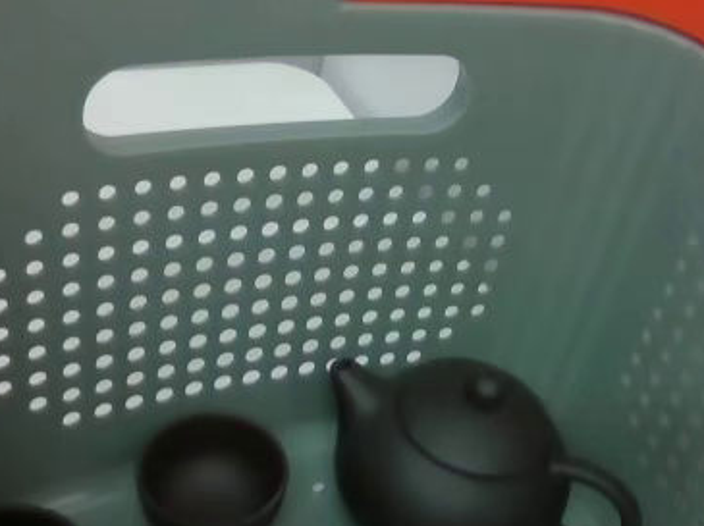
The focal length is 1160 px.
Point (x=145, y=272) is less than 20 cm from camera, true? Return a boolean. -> False
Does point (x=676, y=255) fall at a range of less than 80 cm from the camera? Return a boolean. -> True
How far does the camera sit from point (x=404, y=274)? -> 39.9 cm.
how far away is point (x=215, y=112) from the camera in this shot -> 58.5 cm.
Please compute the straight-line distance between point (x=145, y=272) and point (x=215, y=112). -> 24.0 cm.
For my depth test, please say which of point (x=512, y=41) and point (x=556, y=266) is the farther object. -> Point (x=556, y=266).
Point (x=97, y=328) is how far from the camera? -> 35.9 cm.
